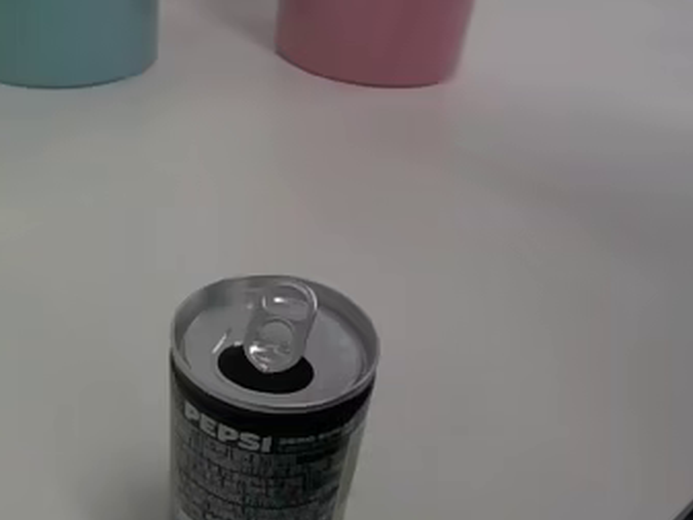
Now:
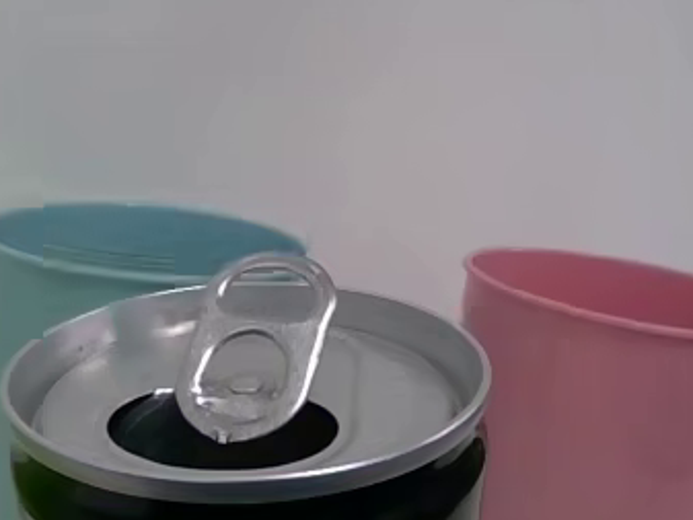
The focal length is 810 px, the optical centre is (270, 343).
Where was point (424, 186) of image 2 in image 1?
out of view
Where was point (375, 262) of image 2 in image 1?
out of view
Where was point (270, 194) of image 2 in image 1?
out of view
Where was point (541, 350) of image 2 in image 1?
out of view
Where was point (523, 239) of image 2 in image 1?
out of view
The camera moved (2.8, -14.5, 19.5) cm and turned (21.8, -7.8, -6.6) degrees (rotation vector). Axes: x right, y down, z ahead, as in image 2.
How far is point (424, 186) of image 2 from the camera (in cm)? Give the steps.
In image 1: out of view, so can't triangulate
Estimated depth: about 58.3 cm
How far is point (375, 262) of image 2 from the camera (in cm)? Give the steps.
In image 1: out of view, so can't triangulate
Estimated depth: about 58.6 cm
